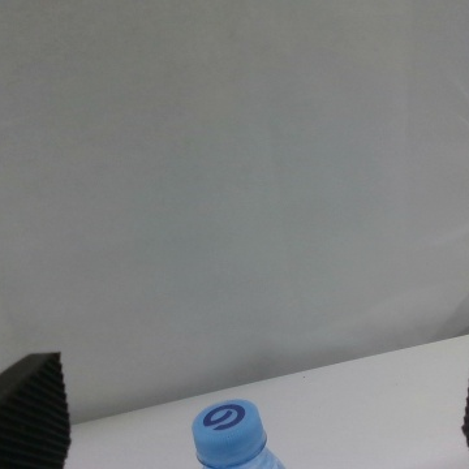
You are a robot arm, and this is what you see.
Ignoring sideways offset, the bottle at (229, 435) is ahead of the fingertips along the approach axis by 11.7 cm.
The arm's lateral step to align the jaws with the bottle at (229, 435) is 1.4 cm to the left.
